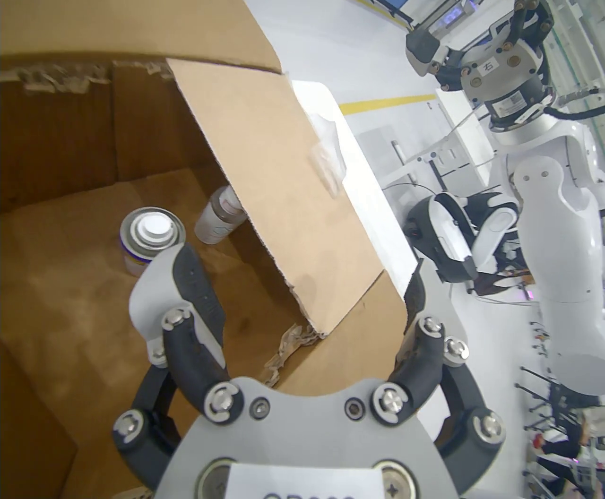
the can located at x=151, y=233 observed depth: 15.6 cm.
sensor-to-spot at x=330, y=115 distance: 54.7 cm.
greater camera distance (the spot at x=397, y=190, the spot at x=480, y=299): The spot at x=480, y=299.
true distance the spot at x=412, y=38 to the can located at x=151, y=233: 34.1 cm.
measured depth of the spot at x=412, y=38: 24.4 cm.
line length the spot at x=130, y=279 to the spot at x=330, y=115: 54.0 cm.
